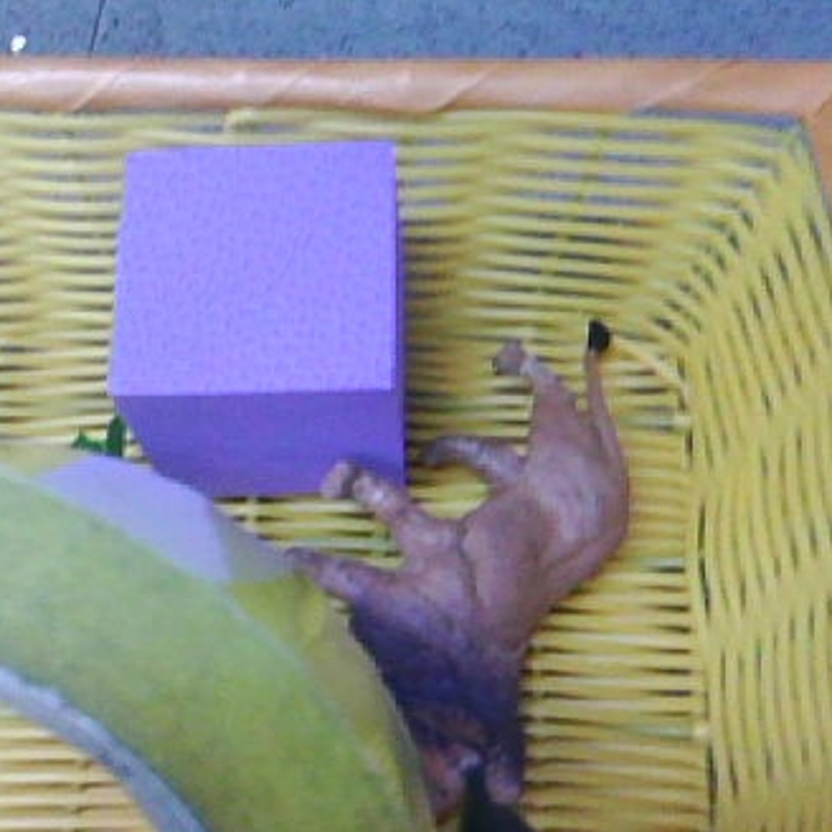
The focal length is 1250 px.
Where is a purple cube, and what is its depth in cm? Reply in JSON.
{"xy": [260, 282], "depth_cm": 26.4}
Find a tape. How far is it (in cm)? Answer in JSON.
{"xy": [100, 604], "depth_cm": 8.9}
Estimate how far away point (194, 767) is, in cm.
9.1
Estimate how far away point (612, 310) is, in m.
0.327
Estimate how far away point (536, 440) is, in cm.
28.9
